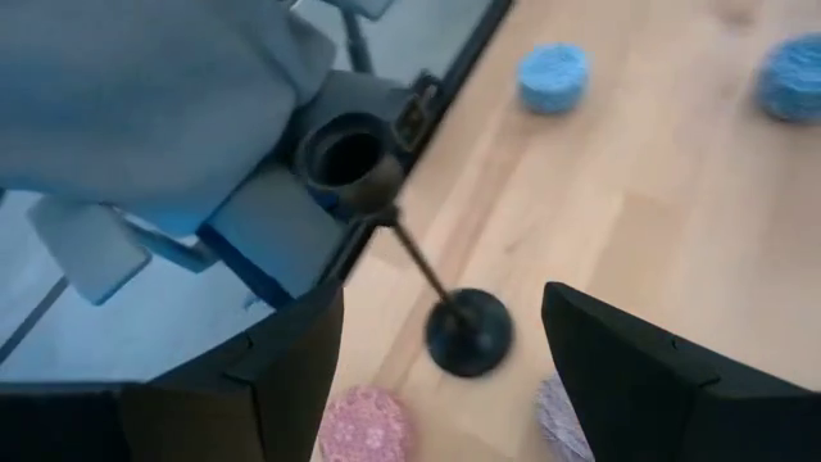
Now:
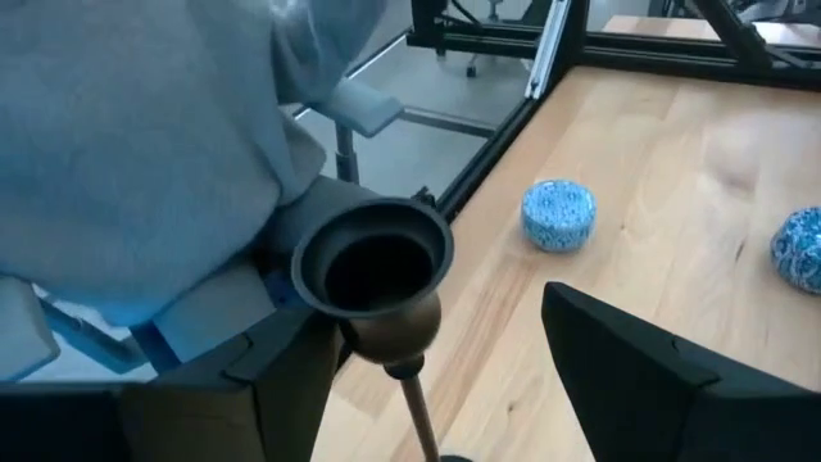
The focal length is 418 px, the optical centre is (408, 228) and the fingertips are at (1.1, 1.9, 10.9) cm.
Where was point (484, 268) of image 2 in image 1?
[485, 139]
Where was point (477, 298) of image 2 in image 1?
[480, 166]
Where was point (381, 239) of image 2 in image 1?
[355, 136]
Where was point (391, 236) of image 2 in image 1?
[361, 134]
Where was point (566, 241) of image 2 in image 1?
[559, 102]
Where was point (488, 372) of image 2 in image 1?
[490, 227]
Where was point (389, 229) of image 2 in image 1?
[358, 129]
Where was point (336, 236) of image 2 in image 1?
[325, 139]
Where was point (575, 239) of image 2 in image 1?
[567, 99]
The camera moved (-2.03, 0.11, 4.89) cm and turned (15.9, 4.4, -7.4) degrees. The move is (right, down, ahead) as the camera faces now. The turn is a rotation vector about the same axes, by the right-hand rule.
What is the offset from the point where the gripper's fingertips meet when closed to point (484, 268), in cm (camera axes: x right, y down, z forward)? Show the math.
In image 1: (485, 139)
Lens distortion: small
Corrected for the turn = (485, 139) rotated by (-15.9, -4.4, 7.4) degrees = (454, 265)
Parallax in x = 454 − 484 = -30 px
Pixels from centre = 454 − 408 = 46 px
Depth = (focal length × move right − pixels from centre × move ahead) ÷ parallax = (418 × (-2.03) − 46 × 4.89) ÷ (-30) = (-848.54 − 224.94) ÷ (-30) = -1073.48 ÷ (-30) = 35.8 cm
Right of the camera = (x − centre x) × depth ÷ focal length = (484 − 408) × 35.8 ÷ 418 = 6.5 cm
Down from the camera = (y − centre y) × depth ÷ focal length = (268 − 228) × 35.8 ÷ 418 = 3.4 cm
Offset = (right, down, depth) − fingertips = (6.5, 3.4, 35.8) − (1.1, 1.9, 10.9) = (5.4, 1.5, 24.9) cm
If I closed now, would that point be between the fingertips? no
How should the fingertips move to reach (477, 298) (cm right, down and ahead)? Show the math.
In image 1: (480, 166)
Lens distortion: small
Corrected for the turn = (480, 166) rotated by (-15.9, -4.4, 7.4) degrees = (447, 290)
Parallax in x = 447 − 477 = -30 px
Pixels from centre = 447 − 408 = 39 px
Depth = (focal length × move right − pixels from centre × move ahead) ÷ parallax = (418 × (-2.03) − 39 × 4.89) ÷ (-30) = (-848.54 − 190.71) ÷ (-30) = -1039.25 ÷ (-30) = 34.6 cm
Right of the camera = (x − centre x) × depth ÷ focal length = (477 − 408) × 34.6 ÷ 418 = 5.7 cm
Down from the camera = (y − centre y) × depth ÷ focal length = (298 − 228) × 34.6 ÷ 418 = 5.8 cm
Offset = (right, down, depth) − fingertips = (5.7, 5.8, 34.6) − (1.1, 1.9, 10.9) = (4.6, 3.9, 23.7) cm
If I closed now, would that point be between the fingertips? no
